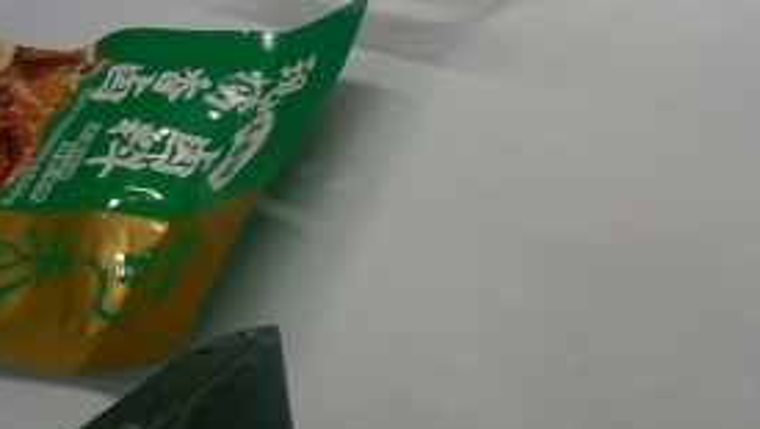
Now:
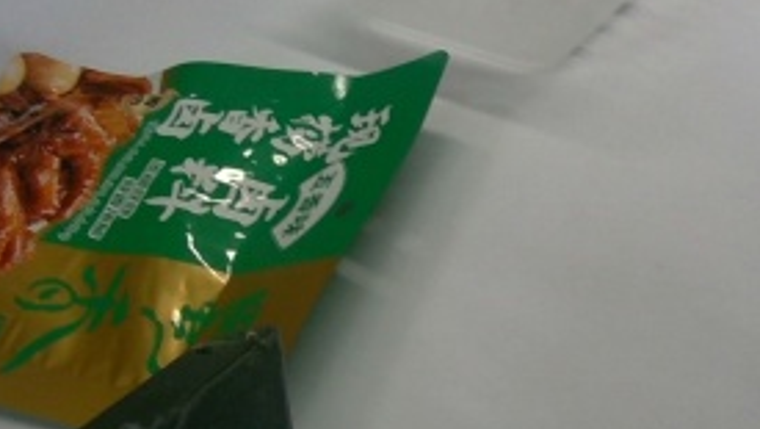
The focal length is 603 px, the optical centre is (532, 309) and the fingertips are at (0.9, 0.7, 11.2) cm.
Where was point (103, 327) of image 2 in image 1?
[49, 280]
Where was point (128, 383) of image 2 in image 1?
[76, 327]
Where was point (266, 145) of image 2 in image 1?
[200, 101]
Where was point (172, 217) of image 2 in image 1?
[110, 174]
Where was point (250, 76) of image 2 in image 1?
[181, 38]
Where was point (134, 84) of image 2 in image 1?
[69, 58]
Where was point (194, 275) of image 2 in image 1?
[135, 225]
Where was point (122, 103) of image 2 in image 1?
[57, 74]
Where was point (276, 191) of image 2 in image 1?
[211, 144]
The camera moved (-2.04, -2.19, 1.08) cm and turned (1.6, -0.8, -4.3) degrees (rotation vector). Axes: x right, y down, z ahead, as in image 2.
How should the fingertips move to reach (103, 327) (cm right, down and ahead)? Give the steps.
In image 1: (49, 280)
Lens distortion: small
With the camera's turn undone = (49, 280) rotated by (-1.6, 0.8, 4.3) degrees = (66, 262)
Parallax in y = 262 - 327 = -65 px
Pixels from centre = 262 - 309 = -47 px
Depth = (focal length × move down - pixels from centre × move ahead) / parallax = (603 × (-2.19) - (-47) × 1.08) / (-65) = (-1320.57 - (-50.76)) / (-65) = -1269.81 / (-65) = 19.5 cm
Right of the camera = (x - centre x) × depth / focal length = (103 - 532) × 19.5 / 603 = -13.9 cm
Down from the camera = (y - centre y) × depth / focal length = (327 - 309) × 19.5 / 603 = 0.6 cm
From the fingertips = (right, down, depth) - fingertips = (-13.9, 0.6, 19.5) - (0.9, 0.7, 11.2) = (-14.8, -0.1, 8.3) cm
Would closing now pinch that exact spot? no
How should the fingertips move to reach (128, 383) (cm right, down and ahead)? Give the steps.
In image 1: (76, 327)
Lens distortion: small
With the camera's turn undone = (76, 327) rotated by (-1.6, 0.8, 4.3) degrees = (88, 310)
Parallax in y = 310 - 383 = -73 px
Pixels from centre = 310 - 309 = 1 px
Depth = (focal length × move down - pixels from centre × move ahead) / parallax = (603 × (-2.19) - 1 × 1.08) / (-73) = (-1320.57 - 1.08) / (-73) = -1321.65 / (-73) = 18.1 cm
Right of the camera ≈ -12.3 cm
Down from the camera ≈ 2.2 cm
From the fingertips = (right, down, depth) - fingertips = (-12.3, 2.2, 18.1) - (0.9, 0.7, 11.2) = (-13.2, 1.5, 6.9) cm
Would closing now pinch that exact spot? no
